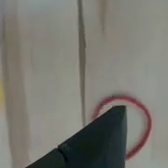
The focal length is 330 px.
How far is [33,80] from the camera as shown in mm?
207

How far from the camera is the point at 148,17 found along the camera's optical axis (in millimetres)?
197

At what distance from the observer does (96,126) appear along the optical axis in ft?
0.297

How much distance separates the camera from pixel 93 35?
200mm

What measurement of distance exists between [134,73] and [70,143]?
132 millimetres

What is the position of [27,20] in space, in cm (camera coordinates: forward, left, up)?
(19.8, 3.0, 3.6)

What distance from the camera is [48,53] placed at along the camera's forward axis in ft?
0.666

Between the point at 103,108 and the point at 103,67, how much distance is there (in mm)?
26

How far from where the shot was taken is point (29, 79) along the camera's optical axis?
0.207m

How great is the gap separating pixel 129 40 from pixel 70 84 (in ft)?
0.146

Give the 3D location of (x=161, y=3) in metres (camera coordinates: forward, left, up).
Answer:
(0.195, -0.046, 0.049)

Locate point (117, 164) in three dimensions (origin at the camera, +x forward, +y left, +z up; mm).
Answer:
(91, -9, -22)

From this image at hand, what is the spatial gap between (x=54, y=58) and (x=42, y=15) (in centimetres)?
2.6

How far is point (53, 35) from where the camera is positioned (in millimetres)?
200

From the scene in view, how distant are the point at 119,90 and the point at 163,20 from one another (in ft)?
0.167

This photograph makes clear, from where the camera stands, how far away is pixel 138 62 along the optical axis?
0.205m

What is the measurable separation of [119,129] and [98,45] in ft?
0.382

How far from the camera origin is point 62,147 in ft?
0.262
